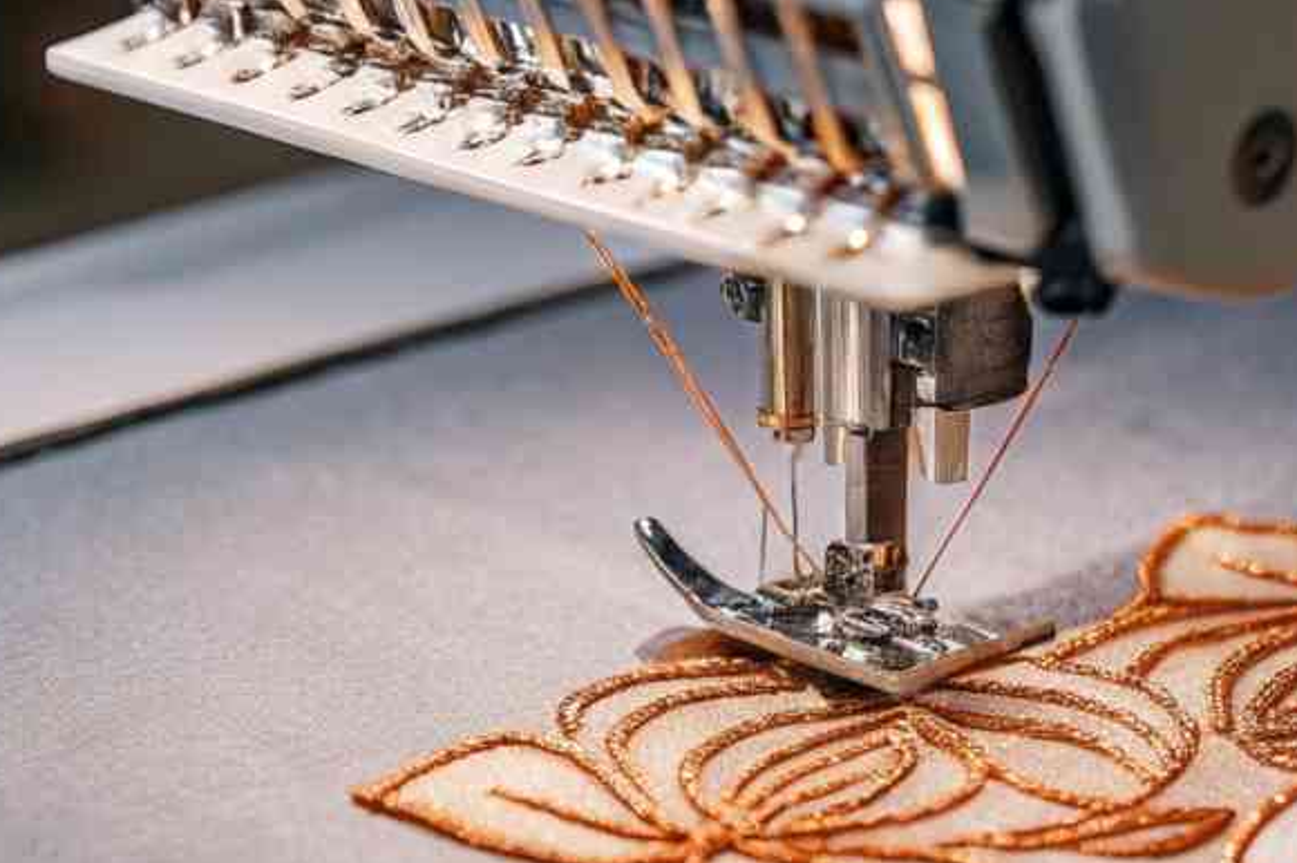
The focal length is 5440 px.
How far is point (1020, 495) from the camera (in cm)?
52.1
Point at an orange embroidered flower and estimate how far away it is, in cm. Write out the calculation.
Location: (824, 790)
Edge pixels: (356, 797), (1222, 810)
Size in the image = √((1222 − 356)² + (810 − 797)²) = 866 px
True size ≈ 7.2 cm
Depth = focal length × true size / size in the image = 5440 × 7.2 / 866 = 45.2 cm
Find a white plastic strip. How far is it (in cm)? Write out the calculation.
Location: (528, 162)
Edge pixels: (61, 45), (1009, 280)
Size in the image = √((1009 − 61)² + (280 − 45)²) = 977 px
True size ≈ 8.0 cm
Depth = focal length × true size / size in the image = 5440 × 8.0 / 977 = 44.5 cm
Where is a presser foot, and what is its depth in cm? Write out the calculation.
Location: (835, 622)
Edge pixels: (642, 548), (1040, 640)
Size in the image = √((1040 − 642)² + (640 − 548)²) = 408 px
True size ≈ 3.5 cm
Depth = focal length × true size / size in the image = 5440 × 3.5 / 408 = 46.7 cm
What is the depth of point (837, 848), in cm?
44.0
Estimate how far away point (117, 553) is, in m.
0.504
